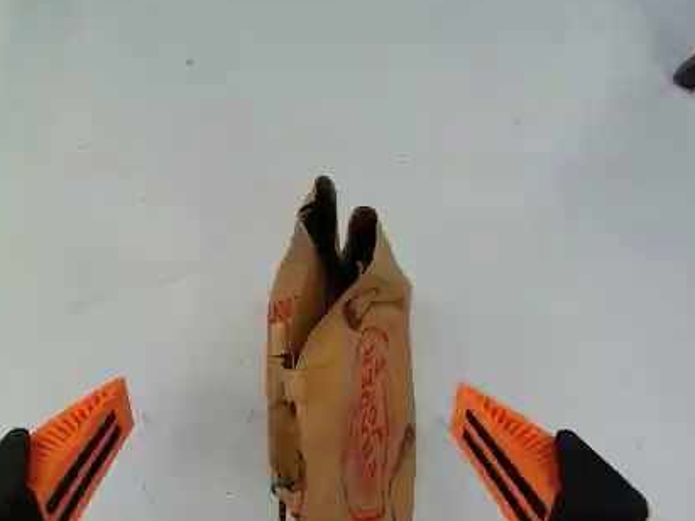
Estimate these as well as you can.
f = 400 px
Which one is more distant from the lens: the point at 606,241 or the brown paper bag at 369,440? the point at 606,241
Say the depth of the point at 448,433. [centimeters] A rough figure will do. 54 cm
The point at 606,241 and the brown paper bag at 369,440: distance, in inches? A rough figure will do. 18 in
